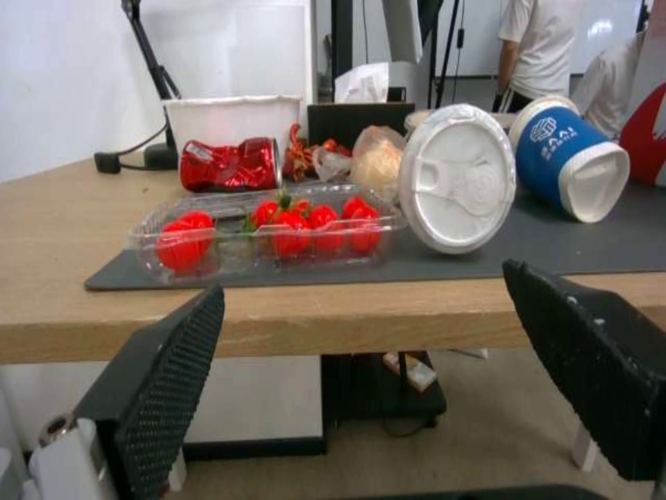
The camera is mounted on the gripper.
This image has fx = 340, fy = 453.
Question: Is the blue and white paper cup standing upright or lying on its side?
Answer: Lying on its side

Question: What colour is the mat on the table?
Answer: Dark grey

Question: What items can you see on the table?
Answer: There is a red can, a clear plastic container of red fruit, a blue and white paper cup, a white-lidded container and a white tub, among other things.

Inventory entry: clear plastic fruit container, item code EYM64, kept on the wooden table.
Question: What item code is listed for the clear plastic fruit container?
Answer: The listed item code is EYM64.

Question: How far do you reckon the crushed red can seen at (229, 164) is from the spot at (500, 356)?
Answer: It's about 1.373 meters.

